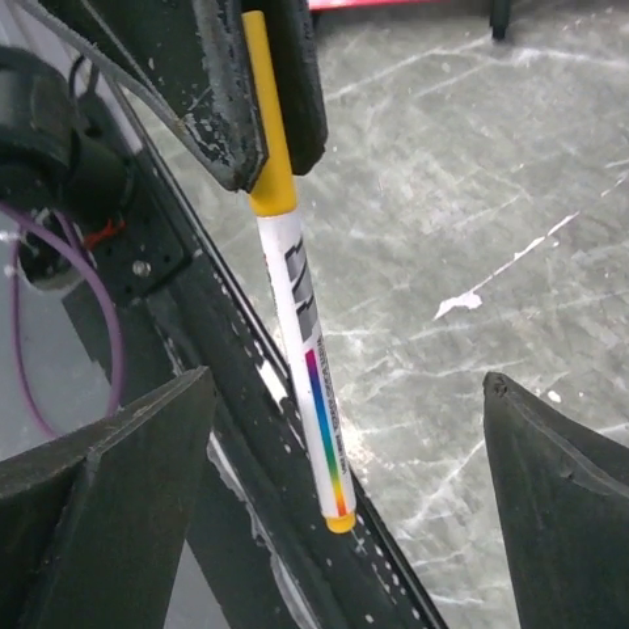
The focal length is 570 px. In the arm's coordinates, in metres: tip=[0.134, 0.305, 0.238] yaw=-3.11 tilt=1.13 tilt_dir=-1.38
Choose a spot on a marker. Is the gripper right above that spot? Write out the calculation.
Marker: pixel (273, 202)
Spot straight below the gripper: (344, 383)
Offset right in the image ≈ -0.004 m
Offset up in the image ≈ 0.036 m
Image right, in the arm's axes = (cos(yaw), sin(yaw)) = (cos(-3.11), sin(-3.11)) = (-1.000, -0.032)
Image up, in the arm's axes = (-sin(yaw), cos(yaw)) = (0.032, -1.000)
Move = offset right × image right + offset up × image up = -0.004 × (-1.000, -0.032) + 0.036 × (0.032, -1.000) = (0.005, -0.036) m
Target = tip + move = (0.134, 0.305) + (0.005, -0.036) = (0.139, 0.269) m
Length of the move = √(0.005² + (-0.036)²) = 0.036 m
Lined up (within 0.02 m)? 0.036 ≥ 0.02, so no
